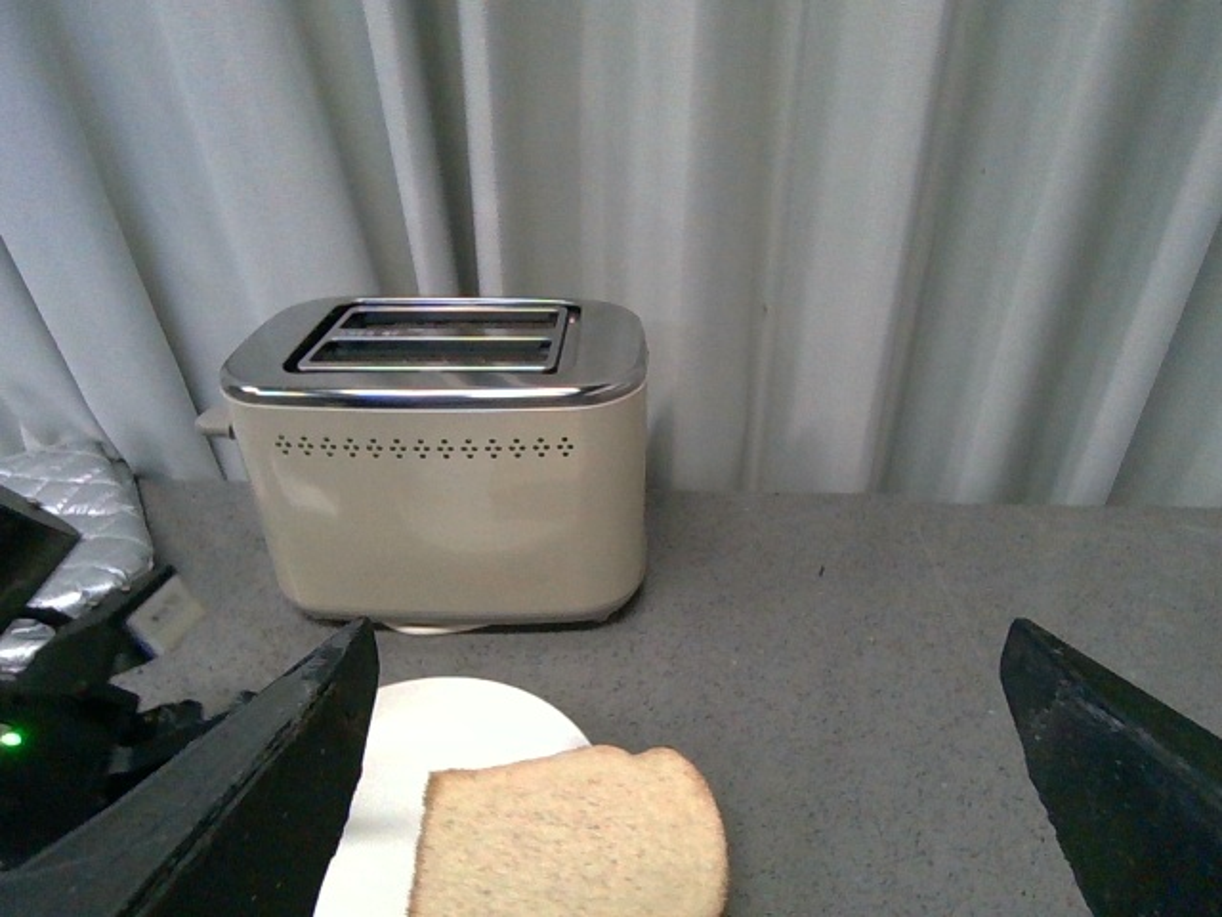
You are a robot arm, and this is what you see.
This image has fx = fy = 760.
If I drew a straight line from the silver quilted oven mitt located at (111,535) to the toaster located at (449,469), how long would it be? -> Approximately 11.3 inches
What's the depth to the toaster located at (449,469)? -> Approximately 17.2 inches
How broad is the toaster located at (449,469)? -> Approximately 9.4 inches
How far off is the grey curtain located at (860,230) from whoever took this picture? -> Approximately 21.9 inches
